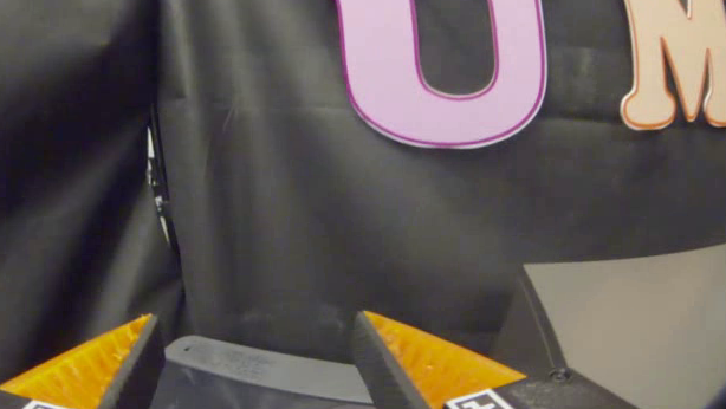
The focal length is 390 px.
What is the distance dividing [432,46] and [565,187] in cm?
17.8

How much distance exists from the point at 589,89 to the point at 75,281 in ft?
1.918

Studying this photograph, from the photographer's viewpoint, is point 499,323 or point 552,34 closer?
point 552,34

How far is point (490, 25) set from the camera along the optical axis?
27.2 cm

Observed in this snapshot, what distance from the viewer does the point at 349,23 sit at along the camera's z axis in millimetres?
292

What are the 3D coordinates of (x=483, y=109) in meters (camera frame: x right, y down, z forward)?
(0.102, -0.084, 0.300)

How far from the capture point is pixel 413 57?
11.59 inches

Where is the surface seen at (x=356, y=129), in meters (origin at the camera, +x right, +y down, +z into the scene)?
(-0.004, -0.074, 0.330)

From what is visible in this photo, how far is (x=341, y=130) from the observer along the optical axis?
334 millimetres

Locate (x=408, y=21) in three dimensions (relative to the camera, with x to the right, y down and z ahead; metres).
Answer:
(0.045, -0.166, 0.282)

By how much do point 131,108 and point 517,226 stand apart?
41.6cm

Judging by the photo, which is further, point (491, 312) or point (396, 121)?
point (491, 312)

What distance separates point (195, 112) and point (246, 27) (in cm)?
11.3

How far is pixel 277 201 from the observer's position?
371mm

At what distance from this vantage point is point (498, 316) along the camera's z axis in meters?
0.365

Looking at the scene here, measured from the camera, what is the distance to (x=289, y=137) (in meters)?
0.348

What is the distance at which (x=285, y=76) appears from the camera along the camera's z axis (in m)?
0.326

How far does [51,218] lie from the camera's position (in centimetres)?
35.0

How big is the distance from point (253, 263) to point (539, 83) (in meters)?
0.337

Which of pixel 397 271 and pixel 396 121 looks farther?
pixel 397 271

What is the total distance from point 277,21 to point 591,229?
0.363 m
